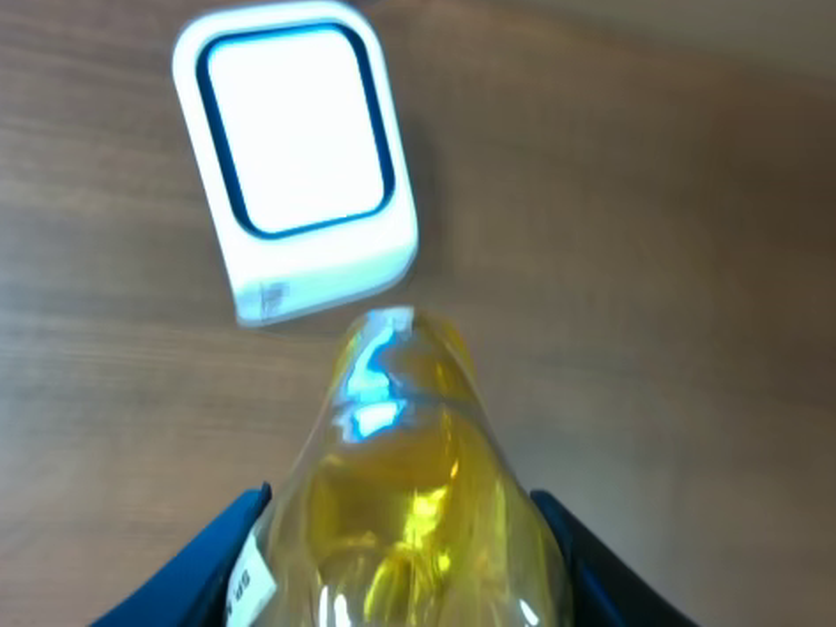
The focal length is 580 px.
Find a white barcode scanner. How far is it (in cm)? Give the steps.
Pixel: (280, 69)
Opposite edges: (202, 178), (397, 126)
Size in the image = √((397 − 202)² + (178 − 126)²) = 202 px
Physical size ≈ 8.8 cm
Depth = focal length × physical size ÷ size in the image = 580 × 8.8 ÷ 202 = 25.3 cm
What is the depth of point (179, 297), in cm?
29.1
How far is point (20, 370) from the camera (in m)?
0.27
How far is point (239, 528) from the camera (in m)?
0.08
